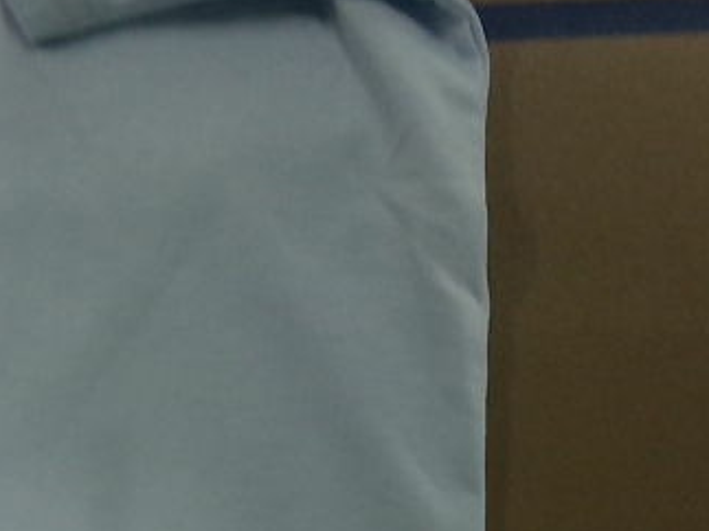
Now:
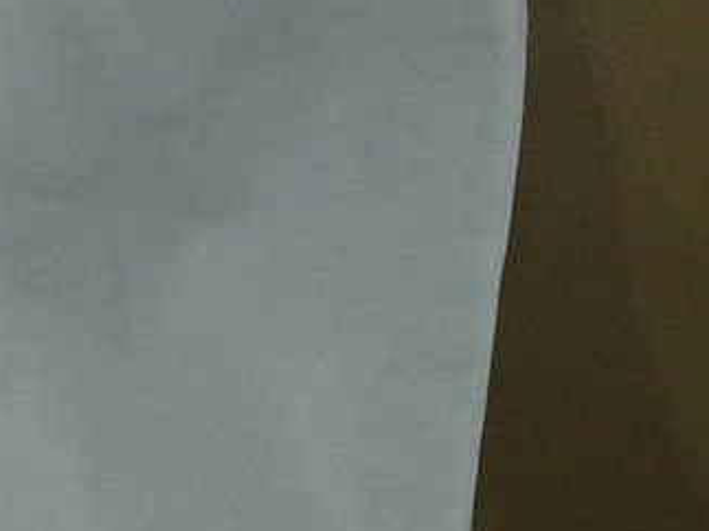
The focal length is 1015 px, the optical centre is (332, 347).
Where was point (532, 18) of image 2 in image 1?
out of view
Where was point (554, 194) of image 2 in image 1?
out of view
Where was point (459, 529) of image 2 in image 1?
out of view
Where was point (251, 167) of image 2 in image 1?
out of view
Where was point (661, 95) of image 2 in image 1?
out of view
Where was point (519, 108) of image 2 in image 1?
out of view
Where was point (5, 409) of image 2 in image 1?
out of view
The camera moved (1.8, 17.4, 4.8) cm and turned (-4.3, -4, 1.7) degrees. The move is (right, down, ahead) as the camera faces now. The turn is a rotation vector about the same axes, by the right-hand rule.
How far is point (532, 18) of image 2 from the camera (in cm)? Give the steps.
In image 1: out of view, so can't triangulate
Depth by eye ≈ 20.0 cm
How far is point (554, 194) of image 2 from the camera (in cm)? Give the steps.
In image 1: out of view, so can't triangulate
Depth by eye ≈ 20.1 cm
